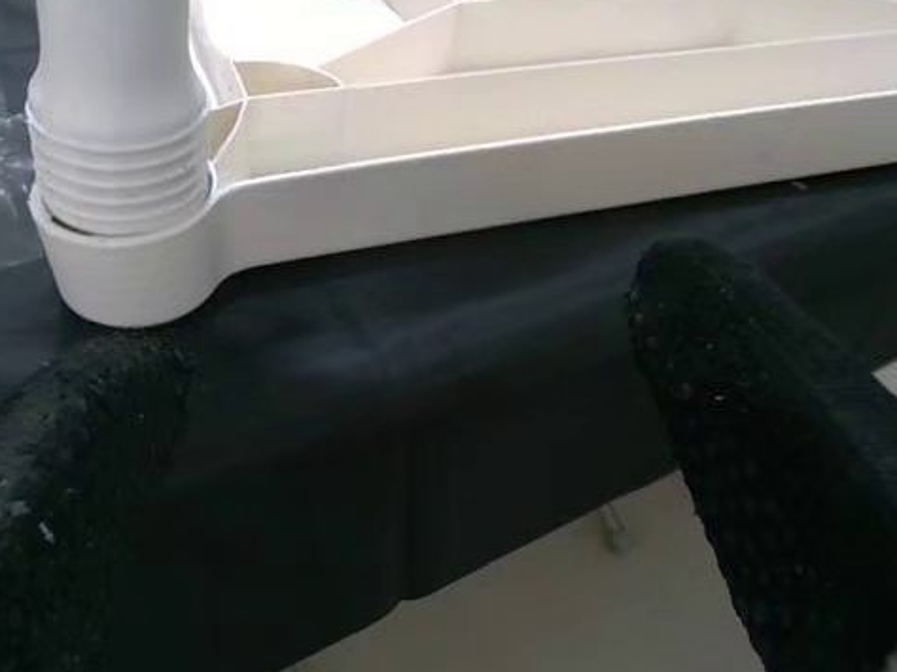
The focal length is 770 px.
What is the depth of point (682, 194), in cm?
30.4
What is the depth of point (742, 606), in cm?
7.3
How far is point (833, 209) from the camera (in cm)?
31.7
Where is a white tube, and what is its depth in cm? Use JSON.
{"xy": [118, 106], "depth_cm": 19.0}
